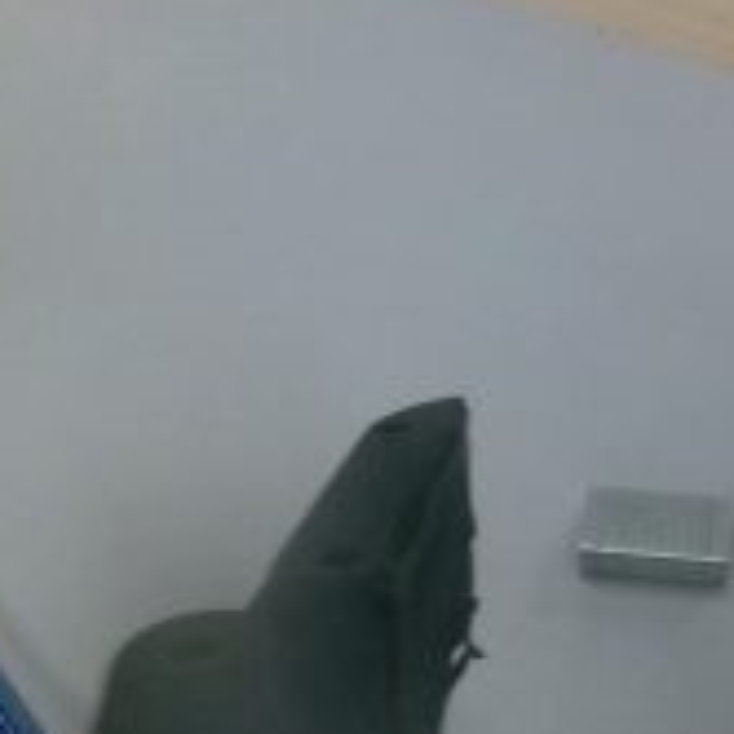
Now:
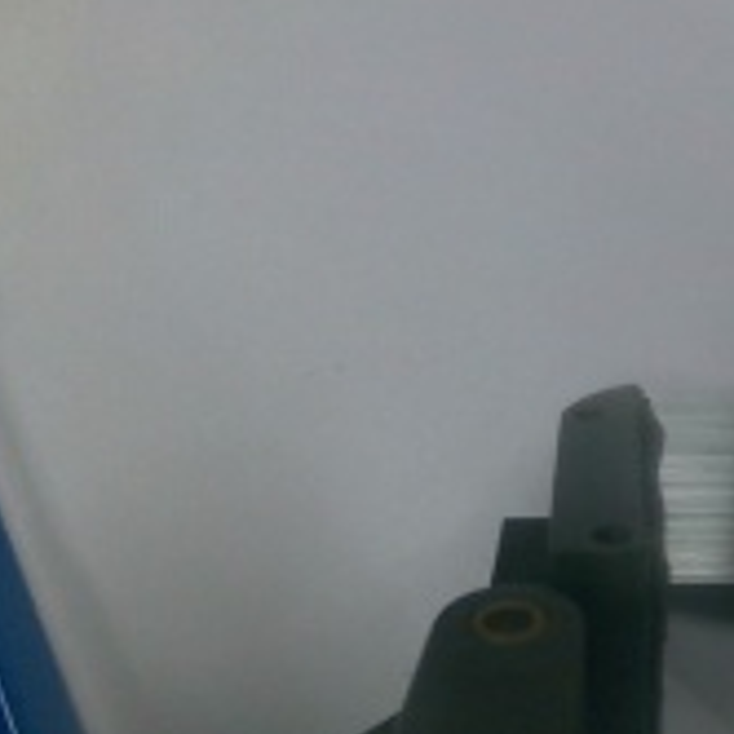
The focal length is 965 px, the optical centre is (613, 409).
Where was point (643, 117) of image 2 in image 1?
[442, 295]
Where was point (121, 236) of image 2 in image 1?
[57, 449]
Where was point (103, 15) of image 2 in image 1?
[14, 290]
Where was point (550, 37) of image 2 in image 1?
[365, 251]
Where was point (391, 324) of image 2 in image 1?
[278, 473]
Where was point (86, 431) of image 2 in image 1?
[53, 593]
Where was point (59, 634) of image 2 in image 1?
out of view
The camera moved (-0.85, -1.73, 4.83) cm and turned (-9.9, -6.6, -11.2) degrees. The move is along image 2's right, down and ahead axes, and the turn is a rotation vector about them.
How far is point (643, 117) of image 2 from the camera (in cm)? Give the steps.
Same point in image 1: (442, 295)
Lens distortion: small
With the camera's turn undone = (442, 295) rotated by (9.9, 6.6, 11.2) degrees = (593, 103)
Shift in x = 593 - 643 = -50 px
Pixels from centre = 593 - 613 = -20 px
Depth = (focal length · move right - pixels from centre · move ahead) / shift = (965 · (-0.85) - (-20) · 4.83) / (-50) = (-820.25 - (-96.6)) / (-50) = -723.65 / (-50) = 14.5 cm
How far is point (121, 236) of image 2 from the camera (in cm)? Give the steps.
Same point in image 1: (57, 449)
Lens distortion: small
With the camera's turn undone = (57, 449) rotated by (9.9, 6.6, 11.2) degrees = (207, 190)
Shift in x = 207 - 121 = 86 px
Pixels from centre = 207 - 613 = -406 px
Depth = (focal length · move right - pixels from centre · move ahead) / shift = (965 · (-0.85) - (-406) · 4.83) / 86 = (-820.25 - (-1960.98)) / 86 = 1140.73 / 86 = 13.3 cm
